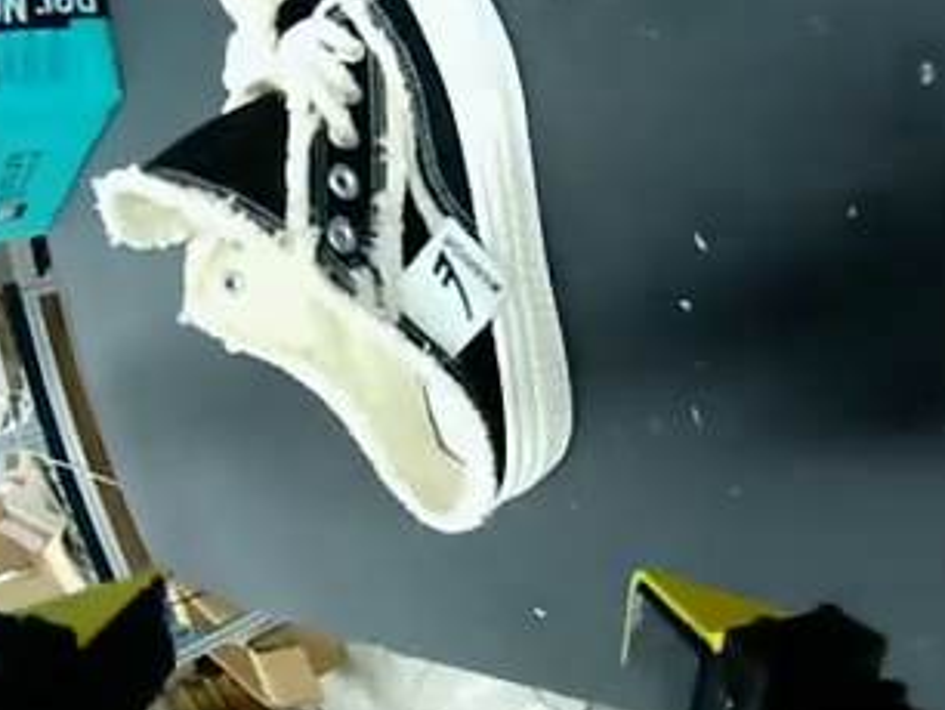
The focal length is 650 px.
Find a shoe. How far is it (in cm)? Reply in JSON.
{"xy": [369, 300], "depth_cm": 19.5}
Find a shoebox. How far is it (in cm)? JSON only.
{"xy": [16, 72], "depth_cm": 43.5}
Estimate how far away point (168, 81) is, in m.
0.433
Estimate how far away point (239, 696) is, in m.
2.339
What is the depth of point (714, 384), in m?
0.204
